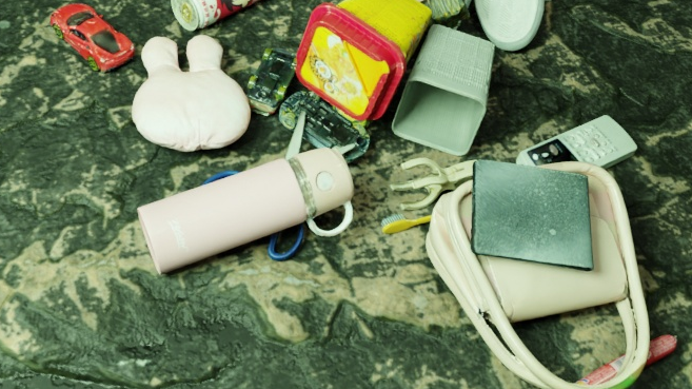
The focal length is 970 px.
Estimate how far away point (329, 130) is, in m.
1.022
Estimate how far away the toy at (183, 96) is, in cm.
102.0
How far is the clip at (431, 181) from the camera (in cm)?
100.8
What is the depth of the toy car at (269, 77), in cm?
106.9
